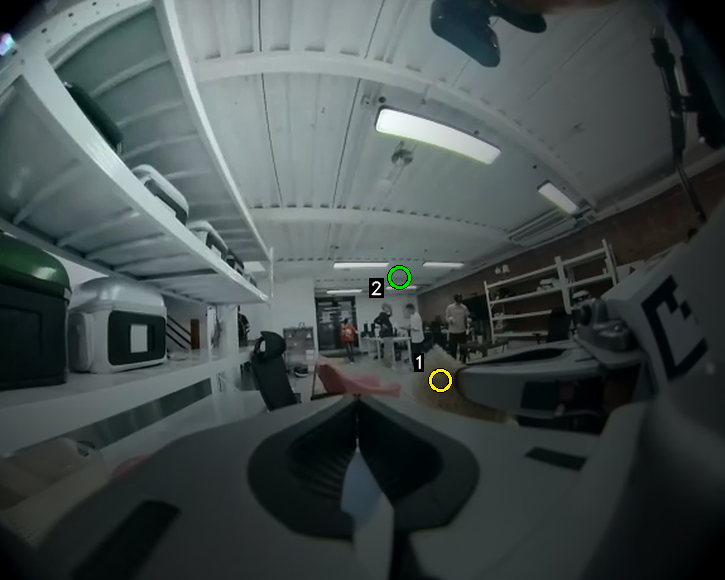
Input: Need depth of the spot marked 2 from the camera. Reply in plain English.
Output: I'd estimate 5.57m.
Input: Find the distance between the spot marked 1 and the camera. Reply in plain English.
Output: The depth is 0.14m.
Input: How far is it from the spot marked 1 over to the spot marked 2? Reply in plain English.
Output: The distance is about 5.54m.
